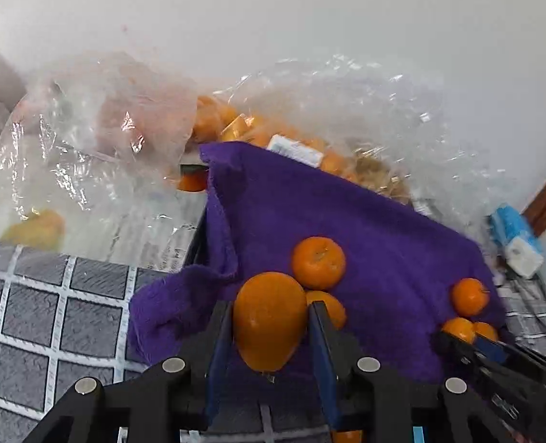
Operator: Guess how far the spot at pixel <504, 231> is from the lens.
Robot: 439 mm
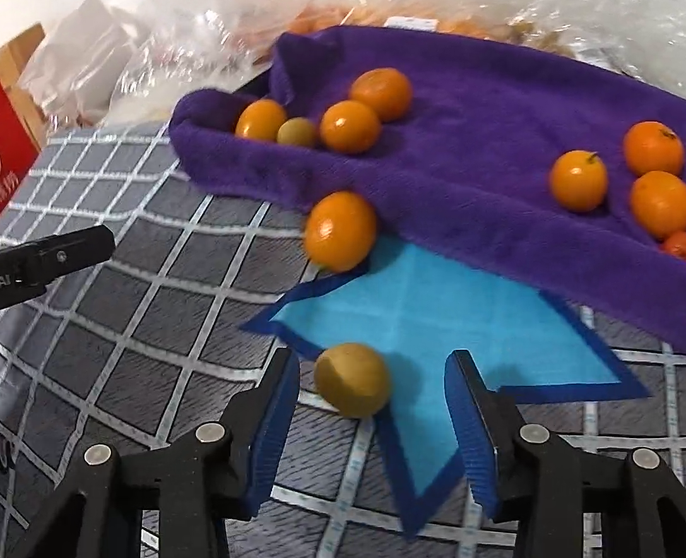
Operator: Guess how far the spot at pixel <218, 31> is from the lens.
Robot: 312 mm
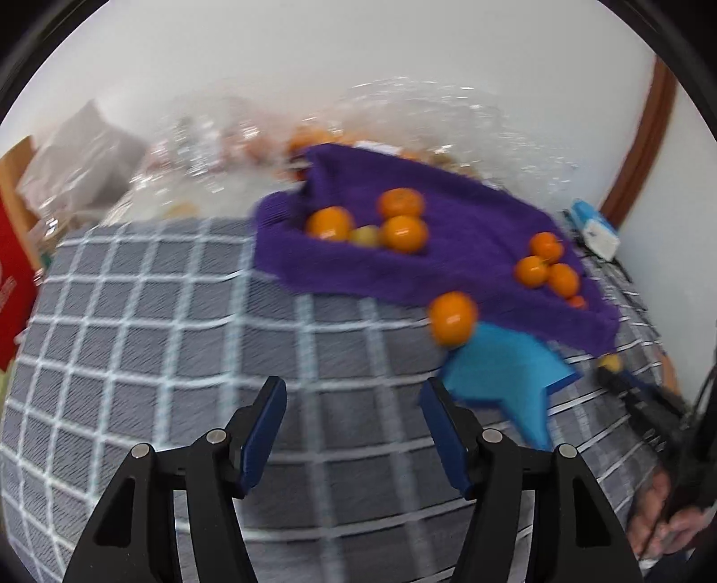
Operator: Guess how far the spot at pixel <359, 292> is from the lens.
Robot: 180 mm
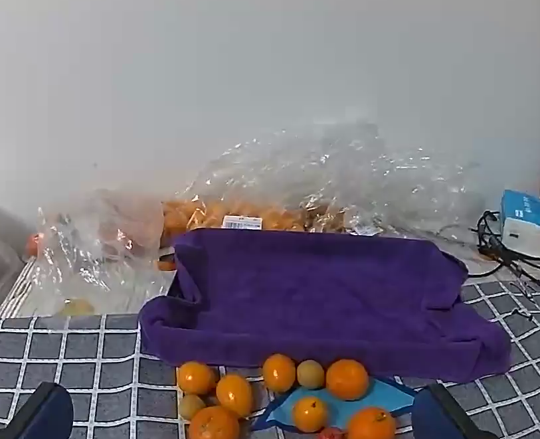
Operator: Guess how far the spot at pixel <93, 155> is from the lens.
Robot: 622 mm
